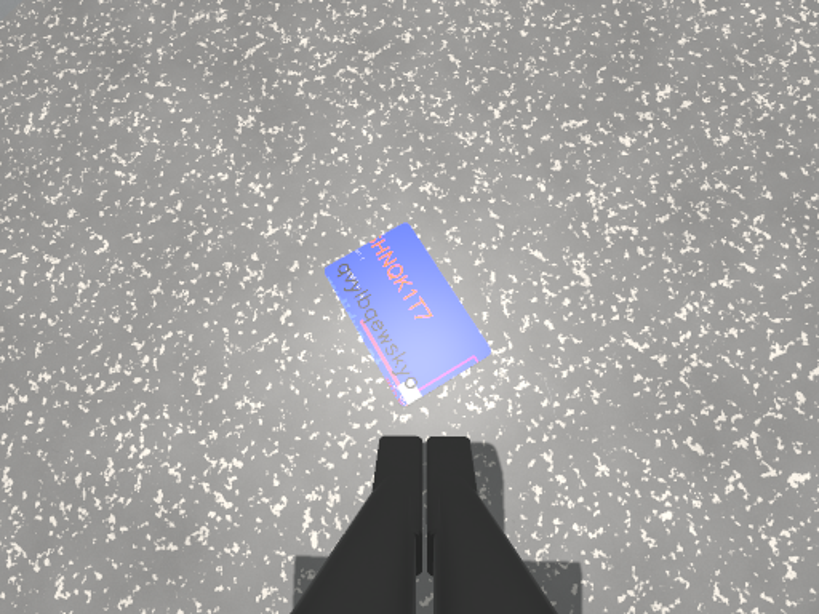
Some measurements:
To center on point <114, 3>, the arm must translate left.
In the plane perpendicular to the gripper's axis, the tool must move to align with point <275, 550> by 7 cm to the left and 11 cm down.
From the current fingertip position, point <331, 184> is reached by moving 5 cm to the left, 4 cm up and 17 cm forward.
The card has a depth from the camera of 22 cm.
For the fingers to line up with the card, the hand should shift 1 cm to the left.
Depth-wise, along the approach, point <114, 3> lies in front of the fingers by 26 cm.
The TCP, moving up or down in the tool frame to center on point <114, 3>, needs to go 15 cm up.
